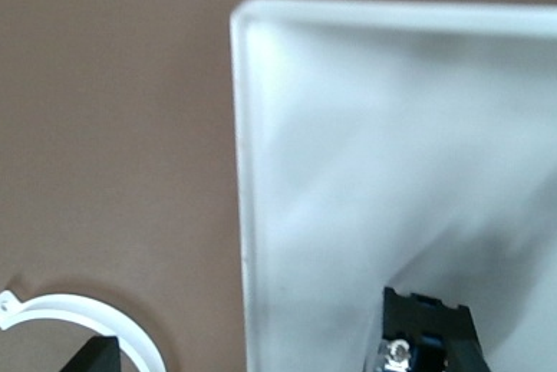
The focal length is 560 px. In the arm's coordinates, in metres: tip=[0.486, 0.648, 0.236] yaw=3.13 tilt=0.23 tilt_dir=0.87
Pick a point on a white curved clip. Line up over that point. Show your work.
White curved clip: pixel (7, 310)
Spot straight below the gripper: (306, 295)
Error right in the image ≈ -0.291 m
Error up in the image ≈ -0.154 m
Image right, in the arm's axes = (cos(yaw), sin(yaw)) = (cos(3.13), sin(3.13)) = (-1.000, 0.012)
Image up, in the arm's axes = (-sin(yaw), cos(yaw)) = (-0.012, -1.000)
Move = error right × image right + error up × image up = -0.291 × (-1.000, 0.012) + (-0.154) × (-0.012, -1.000) = (0.293, 0.151) m
Goal = tip + move = (0.486, 0.648) + (0.293, 0.151) = (0.779, 0.799) m
Distance to move = √(0.293² + 0.151²) = 0.330 m
Already lined up (within 0.02 m)? 0.330 ≥ 0.02, so no
